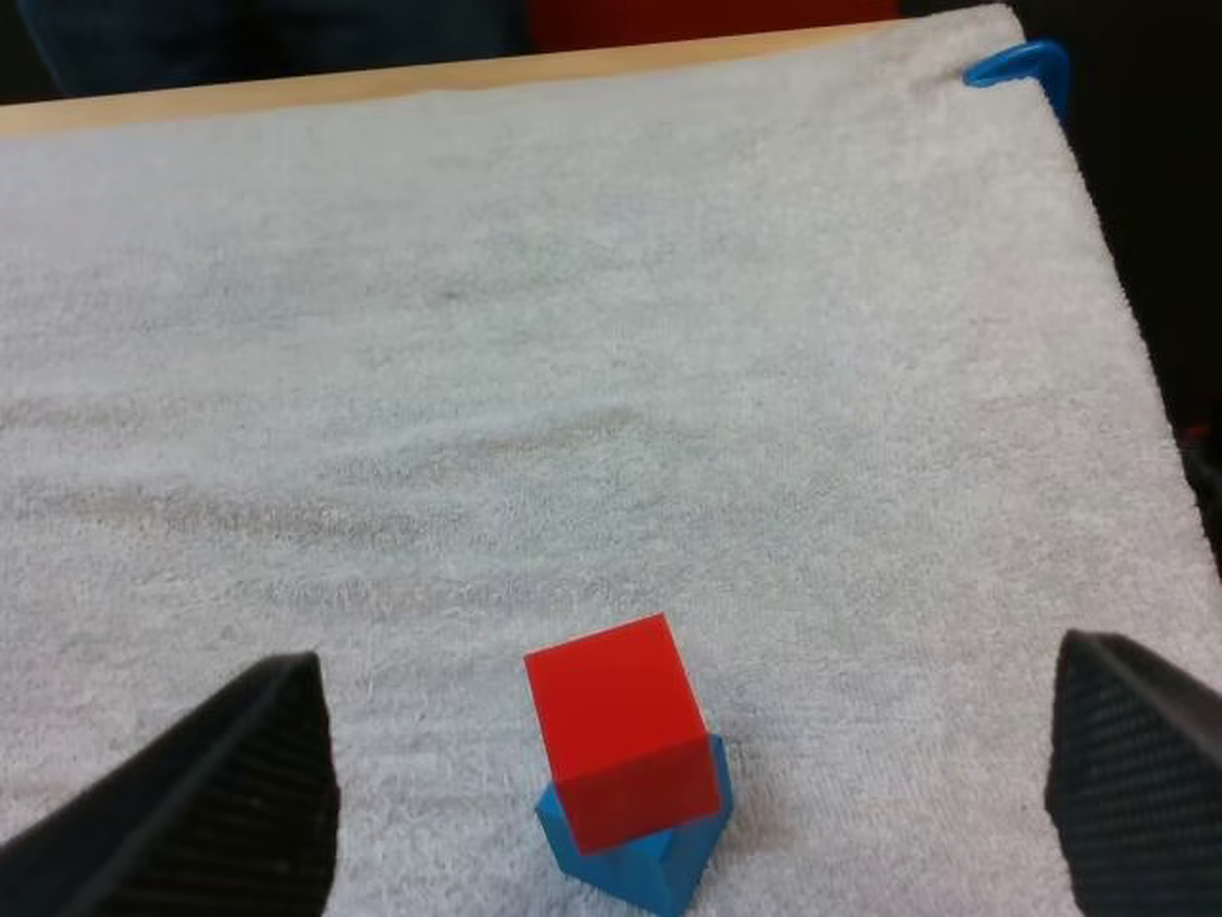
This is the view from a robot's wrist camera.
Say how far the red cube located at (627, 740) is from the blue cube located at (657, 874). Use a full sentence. The distance from the red cube located at (627, 740) to the blue cube located at (657, 874) is 4.7 cm.
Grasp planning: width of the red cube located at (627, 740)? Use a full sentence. The real width of the red cube located at (627, 740) is roughly 3.7 cm.
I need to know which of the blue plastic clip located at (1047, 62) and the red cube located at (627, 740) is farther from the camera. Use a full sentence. Of the blue plastic clip located at (1047, 62) and the red cube located at (627, 740), the more distant from the viewpoint is the blue plastic clip.
